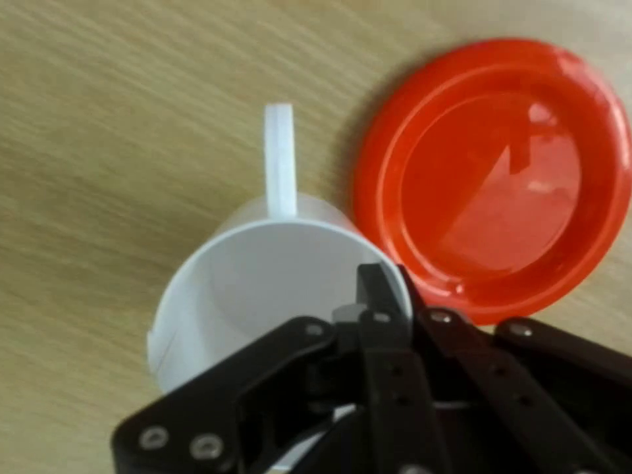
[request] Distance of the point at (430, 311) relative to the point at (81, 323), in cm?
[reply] Around 17.5 centimeters, point to point.
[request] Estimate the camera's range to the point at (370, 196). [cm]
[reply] Looks like 21.8 centimeters.
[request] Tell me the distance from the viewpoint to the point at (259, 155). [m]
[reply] Somewhere near 0.217 meters.
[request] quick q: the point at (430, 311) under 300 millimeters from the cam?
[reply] yes
